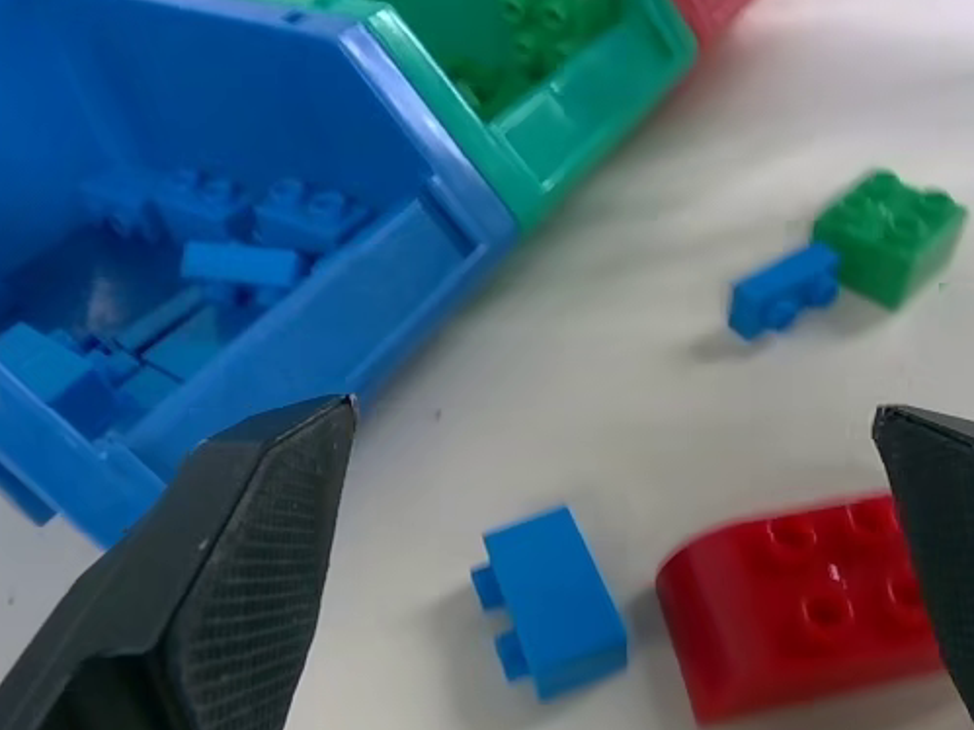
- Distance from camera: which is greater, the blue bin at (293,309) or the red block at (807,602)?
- the blue bin
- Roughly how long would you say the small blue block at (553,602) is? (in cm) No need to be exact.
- about 3 centimetres
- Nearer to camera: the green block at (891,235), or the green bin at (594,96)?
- the green block
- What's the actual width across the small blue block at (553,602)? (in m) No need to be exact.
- about 0.02 metres
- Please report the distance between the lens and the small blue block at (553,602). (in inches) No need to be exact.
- about 6 inches
